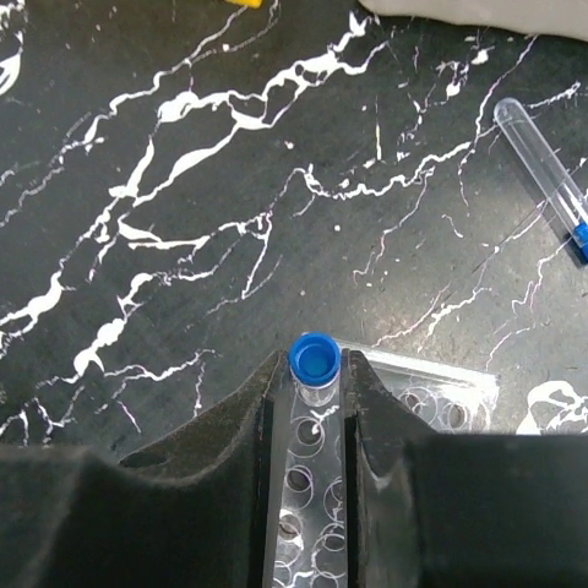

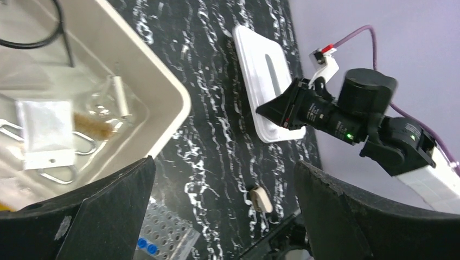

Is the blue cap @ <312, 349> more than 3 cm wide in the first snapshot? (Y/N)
N
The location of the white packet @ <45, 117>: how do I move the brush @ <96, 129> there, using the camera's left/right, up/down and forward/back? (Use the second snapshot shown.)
Left: 3.8 cm, then up: 1.5 cm, then back: 5.9 cm
